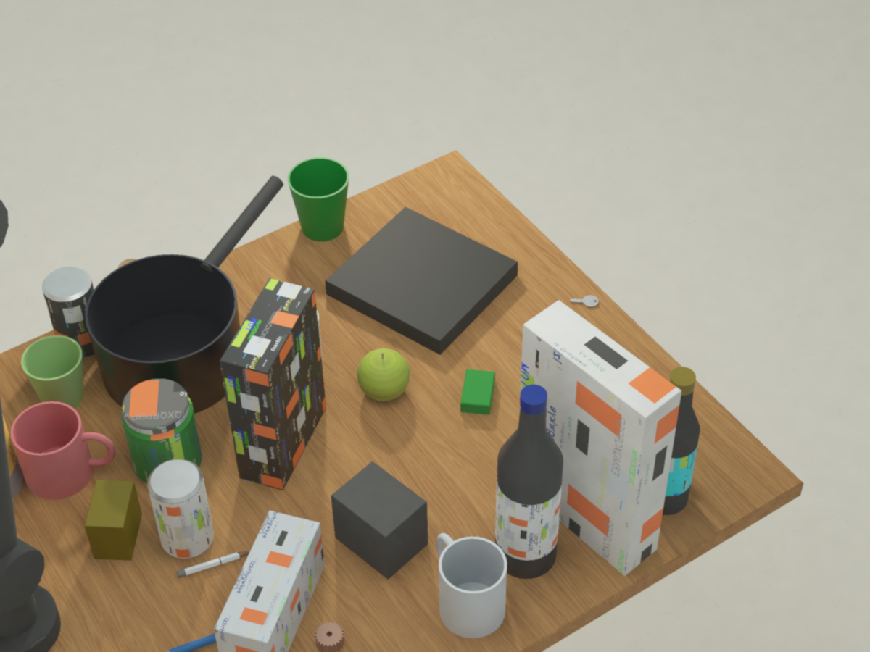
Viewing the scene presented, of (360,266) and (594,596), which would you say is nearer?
(594,596)

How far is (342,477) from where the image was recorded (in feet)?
6.656

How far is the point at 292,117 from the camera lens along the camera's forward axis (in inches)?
154.56

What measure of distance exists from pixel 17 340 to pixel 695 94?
69.62 inches

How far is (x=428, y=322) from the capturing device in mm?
2174

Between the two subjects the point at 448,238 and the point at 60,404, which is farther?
the point at 448,238

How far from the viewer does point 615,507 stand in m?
1.849

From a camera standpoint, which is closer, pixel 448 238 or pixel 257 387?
pixel 257 387

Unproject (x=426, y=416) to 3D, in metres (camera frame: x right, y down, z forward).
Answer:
(-0.011, 0.121, 2.096)

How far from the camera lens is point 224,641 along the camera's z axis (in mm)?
1785

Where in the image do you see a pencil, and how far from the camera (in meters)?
(211,563), 1.929 meters

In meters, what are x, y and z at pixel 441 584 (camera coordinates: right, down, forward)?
(0.007, 0.301, 1.826)

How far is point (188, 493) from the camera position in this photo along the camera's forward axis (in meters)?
1.861

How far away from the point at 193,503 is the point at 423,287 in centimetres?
51.5

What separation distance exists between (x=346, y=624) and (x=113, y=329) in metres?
0.573

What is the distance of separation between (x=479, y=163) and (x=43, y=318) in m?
1.092

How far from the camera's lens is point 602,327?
2204 mm

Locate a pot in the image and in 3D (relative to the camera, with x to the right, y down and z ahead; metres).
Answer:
(170, 316), at (-0.373, -0.013, 2.222)

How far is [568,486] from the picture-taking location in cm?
191.2
